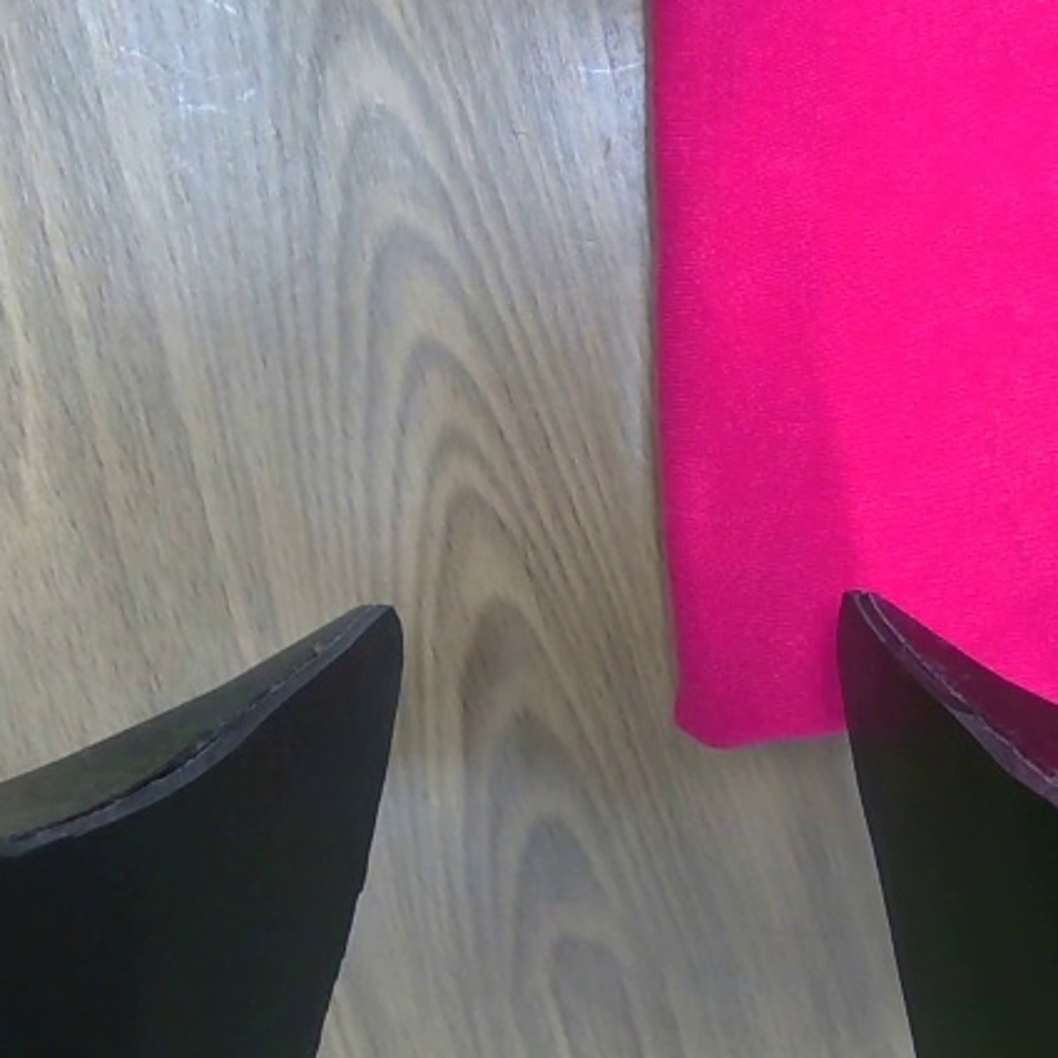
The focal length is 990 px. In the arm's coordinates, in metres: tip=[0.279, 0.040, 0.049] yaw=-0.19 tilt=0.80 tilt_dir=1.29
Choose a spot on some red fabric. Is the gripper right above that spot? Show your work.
Red fabric: at (1051, 182)
Where the gripper would land: (607, 586)
Offset right in the image ≈ 0.075 m
Offset up in the image ≈ 0.068 m
Image right, in the arm's axes = (cos(yaw), sin(yaw)) = (cos(-0.19), sin(-0.19)) = (0.982, -0.189)
Image up, in the arm's axes = (-sin(yaw), cos(yaw)) = (0.189, 0.982)
Move = offset right × image right + offset up × image up = 0.075 × (0.982, -0.189) + 0.068 × (0.189, 0.982) = (0.087, 0.053) m
New position = tip + move = (0.279, 0.040) + (0.087, 0.053) = (0.366, 0.093) m
Distance to move = √(0.087² + 0.053²) = 0.102 m
Lined up (within 0.02 m)? 0.102 ≥ 0.02, so no
